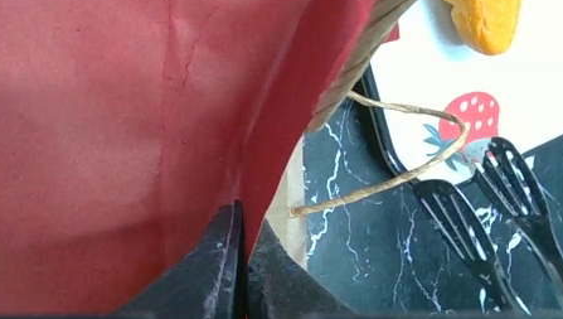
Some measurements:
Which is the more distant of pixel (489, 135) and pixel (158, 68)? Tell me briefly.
Pixel (489, 135) is deeper.

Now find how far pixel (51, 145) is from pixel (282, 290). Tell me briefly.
Somewhere around 0.119 m.

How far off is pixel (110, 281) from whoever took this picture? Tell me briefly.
The depth is 0.182 m.

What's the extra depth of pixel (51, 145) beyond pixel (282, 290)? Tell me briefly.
by 0.088 m

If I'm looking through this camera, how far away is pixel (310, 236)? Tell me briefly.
0.332 m from the camera.

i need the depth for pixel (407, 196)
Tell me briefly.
The camera is 0.356 m from pixel (407, 196).

